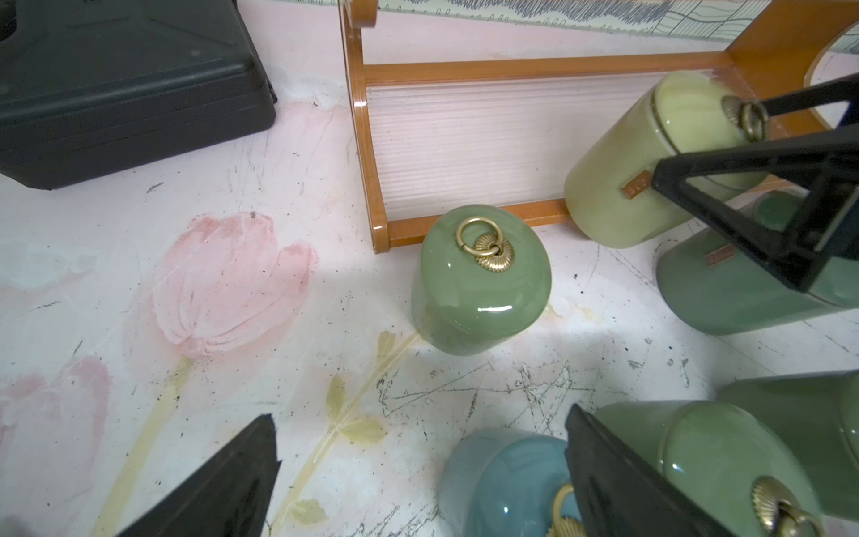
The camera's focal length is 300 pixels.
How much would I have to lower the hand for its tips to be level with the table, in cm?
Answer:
11.7 cm
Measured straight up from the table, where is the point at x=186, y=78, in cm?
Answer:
5.9 cm
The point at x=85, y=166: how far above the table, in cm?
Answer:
1.7 cm
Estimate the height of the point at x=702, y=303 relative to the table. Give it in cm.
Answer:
2.4 cm
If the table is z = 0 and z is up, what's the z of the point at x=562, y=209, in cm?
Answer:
2.2 cm
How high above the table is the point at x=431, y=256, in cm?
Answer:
7.9 cm
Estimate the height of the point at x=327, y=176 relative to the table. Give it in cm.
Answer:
0.0 cm
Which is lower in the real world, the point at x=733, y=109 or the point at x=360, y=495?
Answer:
the point at x=360, y=495
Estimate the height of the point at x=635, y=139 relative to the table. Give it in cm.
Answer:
9.9 cm
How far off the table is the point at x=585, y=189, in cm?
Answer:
5.0 cm
